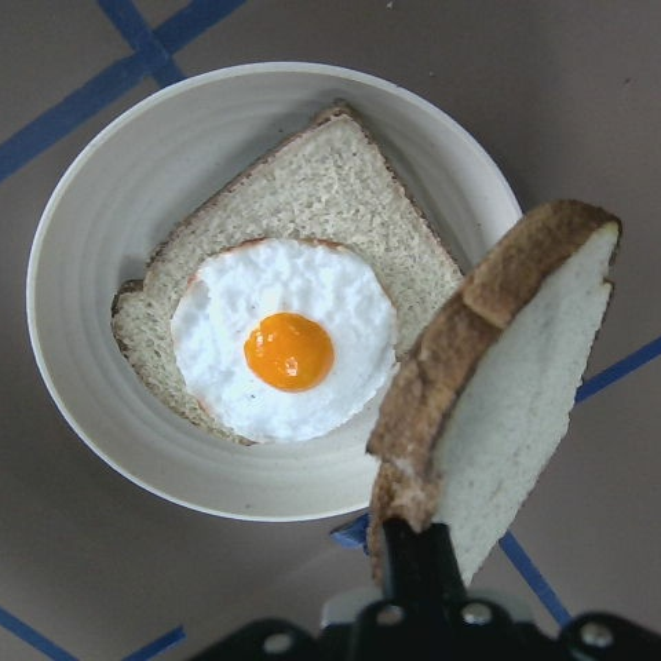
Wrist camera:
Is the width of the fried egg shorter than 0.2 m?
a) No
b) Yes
b

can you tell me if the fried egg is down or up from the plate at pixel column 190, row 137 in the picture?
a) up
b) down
b

